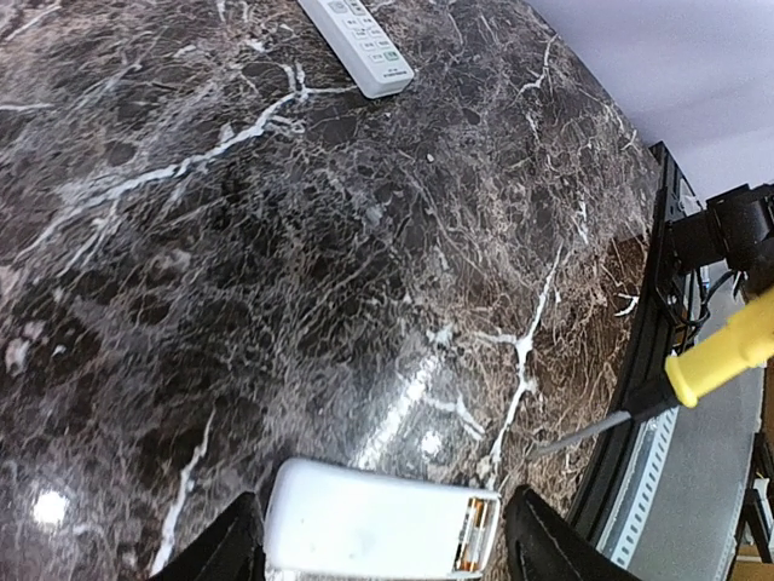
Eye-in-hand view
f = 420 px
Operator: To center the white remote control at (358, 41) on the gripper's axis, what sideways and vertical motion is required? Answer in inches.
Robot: Left 0.6 inches and up 5.5 inches.
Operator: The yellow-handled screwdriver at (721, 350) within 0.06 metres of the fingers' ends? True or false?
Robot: False.
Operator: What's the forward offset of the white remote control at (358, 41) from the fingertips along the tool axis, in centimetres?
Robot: Approx. 22.4 centimetres.
